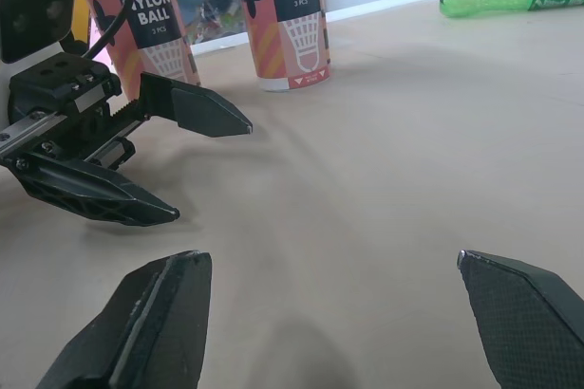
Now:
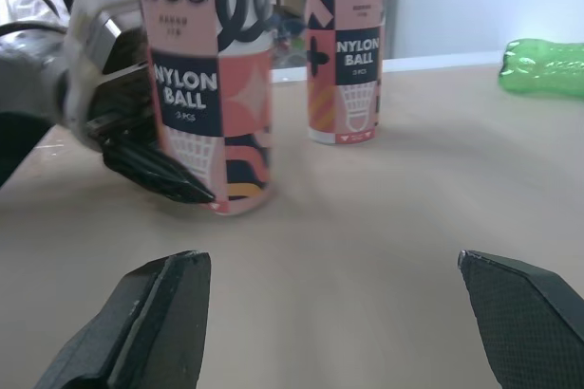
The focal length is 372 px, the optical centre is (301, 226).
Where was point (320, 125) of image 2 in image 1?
[270, 71]
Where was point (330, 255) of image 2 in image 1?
[312, 184]
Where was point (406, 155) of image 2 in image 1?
[367, 85]
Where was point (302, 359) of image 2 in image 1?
[307, 286]
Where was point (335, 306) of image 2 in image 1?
[331, 229]
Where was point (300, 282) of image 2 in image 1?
[285, 215]
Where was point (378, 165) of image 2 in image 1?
[340, 98]
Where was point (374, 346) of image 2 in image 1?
[385, 256]
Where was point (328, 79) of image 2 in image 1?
[268, 16]
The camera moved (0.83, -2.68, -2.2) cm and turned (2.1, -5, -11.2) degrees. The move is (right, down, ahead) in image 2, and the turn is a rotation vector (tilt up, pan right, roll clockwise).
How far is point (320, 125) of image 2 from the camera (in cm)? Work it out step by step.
In image 1: (270, 71)
Lens distortion: small
Corrected for the turn = (270, 71) rotated by (-2.1, 5, 11.2) degrees = (331, 87)
Disparity in y = 87 - 125 = -38 px
Pixels from centre = 87 - 226 = -139 px
Depth = (focal length · move down - pixels from centre · move ahead) / disparity = (372 · (-2.68) - (-139) · (-2.2)) / (-38) = (-996.96 - 305.8) / (-38) = -1302.76 / (-38) = 34.3 cm
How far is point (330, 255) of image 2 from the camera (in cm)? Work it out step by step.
In image 1: (312, 184)
Lens distortion: small
Corrected for the turn = (312, 184) rotated by (-2.1, 5, 11.2) degrees = (351, 204)
Disparity in y = 204 - 255 = -51 px
Pixels from centre = 204 - 226 = -22 px
Depth = (focal length · move down - pixels from centre · move ahead) / disparity = (372 · (-2.68) - (-22) · (-2.2)) / (-51) = (-996.96 - 48.4) / (-51) = -1045.36 / (-51) = 20.5 cm
